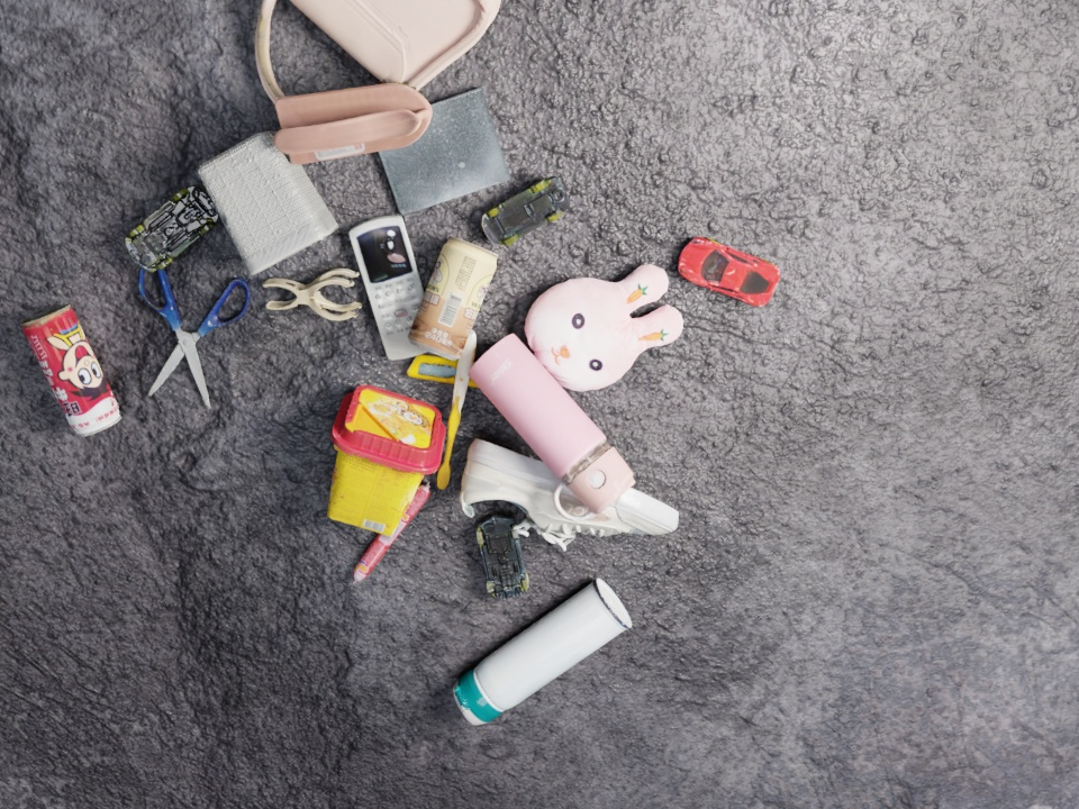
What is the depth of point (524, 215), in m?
1.022
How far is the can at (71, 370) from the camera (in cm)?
108.7
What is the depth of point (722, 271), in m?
1.047
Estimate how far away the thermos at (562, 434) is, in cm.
105.7
